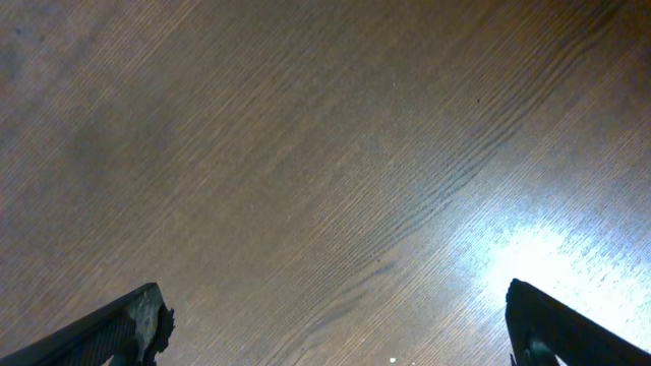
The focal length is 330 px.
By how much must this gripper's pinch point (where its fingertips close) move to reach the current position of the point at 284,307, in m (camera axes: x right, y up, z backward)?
(-0.033, -0.075, -0.192)

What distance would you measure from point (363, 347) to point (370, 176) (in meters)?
0.151

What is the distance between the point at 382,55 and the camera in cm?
28.8

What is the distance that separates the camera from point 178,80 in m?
0.281

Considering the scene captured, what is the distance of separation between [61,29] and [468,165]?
1.211 ft

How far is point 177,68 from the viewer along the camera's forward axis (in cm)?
28.1

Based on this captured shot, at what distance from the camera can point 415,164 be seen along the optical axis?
0.290 metres

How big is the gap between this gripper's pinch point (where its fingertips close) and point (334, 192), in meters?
0.194

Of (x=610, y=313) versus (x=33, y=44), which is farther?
(x=610, y=313)

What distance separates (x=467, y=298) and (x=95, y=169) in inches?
13.52

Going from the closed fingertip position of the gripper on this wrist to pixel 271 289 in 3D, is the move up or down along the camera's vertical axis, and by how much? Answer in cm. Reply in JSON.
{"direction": "down", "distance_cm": 5.8}

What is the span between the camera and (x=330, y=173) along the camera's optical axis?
0.941 ft

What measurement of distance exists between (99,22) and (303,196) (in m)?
0.229

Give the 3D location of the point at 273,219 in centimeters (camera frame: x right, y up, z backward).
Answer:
(-4.3, -3.2, -28.5)

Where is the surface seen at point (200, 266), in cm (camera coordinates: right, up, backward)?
(-10.5, -7.3, -28.3)

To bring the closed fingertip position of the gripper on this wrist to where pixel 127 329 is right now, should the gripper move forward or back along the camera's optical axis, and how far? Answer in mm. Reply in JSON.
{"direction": "back", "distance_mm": 20}

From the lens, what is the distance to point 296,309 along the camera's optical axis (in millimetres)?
287

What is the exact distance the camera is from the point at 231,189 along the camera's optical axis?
28.4 cm

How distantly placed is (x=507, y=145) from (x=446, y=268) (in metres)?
0.123

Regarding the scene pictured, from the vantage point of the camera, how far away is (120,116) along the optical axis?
0.918 ft

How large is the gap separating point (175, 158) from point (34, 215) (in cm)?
12.9

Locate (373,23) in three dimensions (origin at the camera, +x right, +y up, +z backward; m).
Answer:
(0.045, 0.138, -0.287)

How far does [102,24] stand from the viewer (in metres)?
0.278
